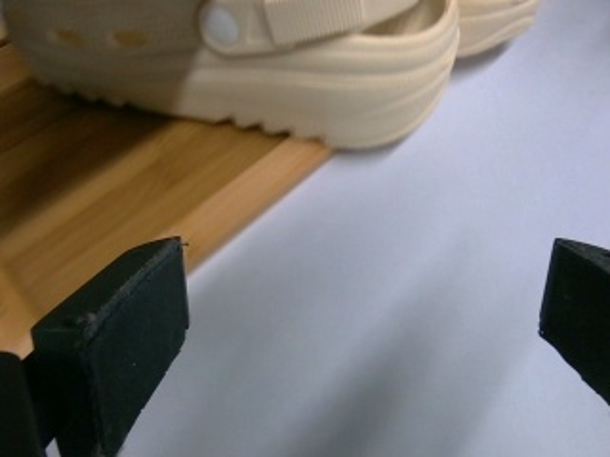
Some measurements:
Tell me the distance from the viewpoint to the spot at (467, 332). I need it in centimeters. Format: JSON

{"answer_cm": 16.7}

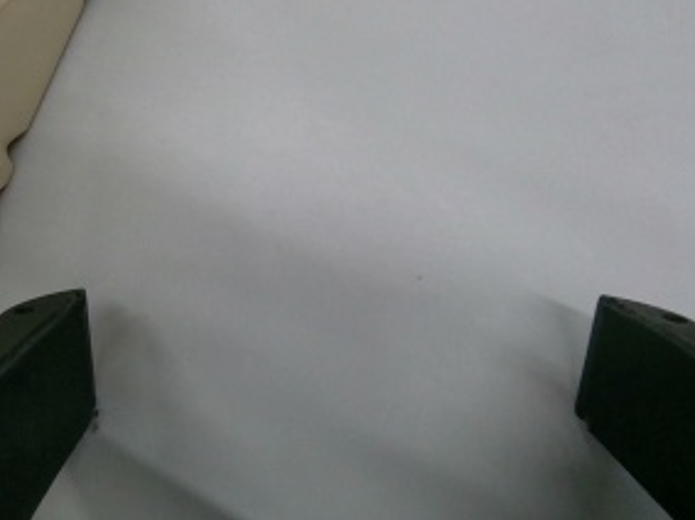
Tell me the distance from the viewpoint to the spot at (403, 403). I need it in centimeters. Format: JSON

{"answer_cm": 10.7}

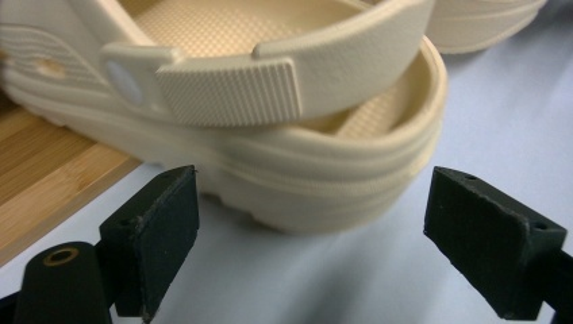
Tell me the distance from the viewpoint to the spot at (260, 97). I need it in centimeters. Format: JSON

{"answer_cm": 9.1}

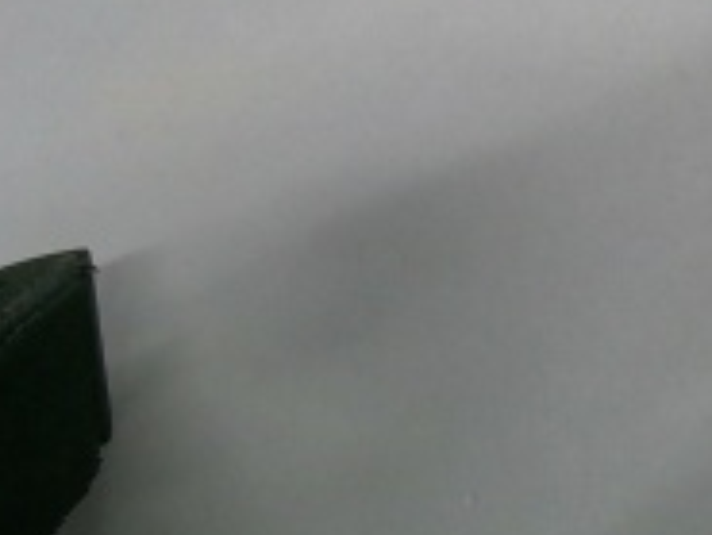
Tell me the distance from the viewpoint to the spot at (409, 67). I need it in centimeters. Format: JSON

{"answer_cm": 12.4}

